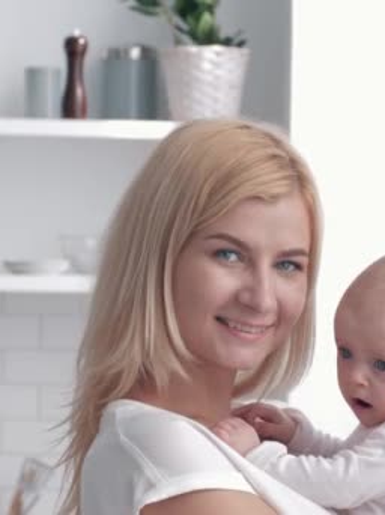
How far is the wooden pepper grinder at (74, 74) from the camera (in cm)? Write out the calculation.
Edge pixels: (75, 30), (74, 118)
True span: about 26.3 cm
Apparent span = sqrt((75 - 74)^2 + (118 - 30)^2) = 88 px
Focal length: about 1540 px
Distance from the camera = focal length * true span / apparent span = 1540 * 26.3 / 88 = 460.2 cm
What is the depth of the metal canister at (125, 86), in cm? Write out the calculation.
Edge pixels: (129, 45), (129, 118)
True span: about 22.4 cm
Apparent span = 118 - 45 = 73 px
Distance from the camera = focal length * true span / apparent span = 1540 * 22.4 / 73 = 472.5 cm
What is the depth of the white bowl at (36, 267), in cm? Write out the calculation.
Edge pixels: (3, 266), (70, 266)
True span: about 19.4 cm
Apparent span = 70 - 3 = 67 px
Distance from the camera = focal length * true span / apparent span = 1540 * 19.4 / 67 = 445.9 cm
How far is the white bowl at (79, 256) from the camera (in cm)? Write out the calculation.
Edge pixels: (79, 234), (79, 273)
True span: about 11.2 cm
Apparent span = 273 - 234 = 39 px
Distance from the camera = focal length * true span / apparent span = 1540 * 11.2 / 39 = 442.3 cm
